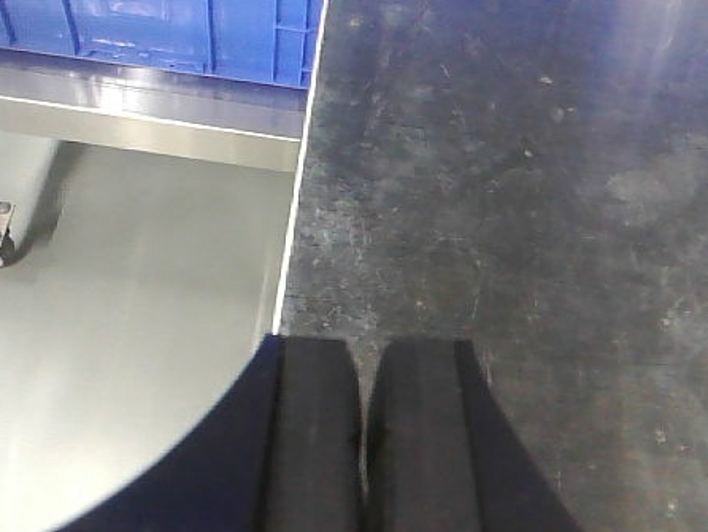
In terms of distance to the camera, between the point at [284, 528] and the point at [618, 296] the larger belongs to the point at [618, 296].
Relative to the camera, the point at [535, 24] sits at a depth of 34.0 centimetres.
The point at [148, 377] sits deeper in the scene than the point at [426, 526], by 103.8 centimetres.
Between the point at [686, 299] and the point at [284, 77], the one more in the foreground is the point at [686, 299].
Measured point to point, the point at [535, 24] and the point at [284, 528] are 30.2 centimetres apart.
The Euclidean distance from the point at [686, 299] to the point at [148, 377] measures 94.8 centimetres.
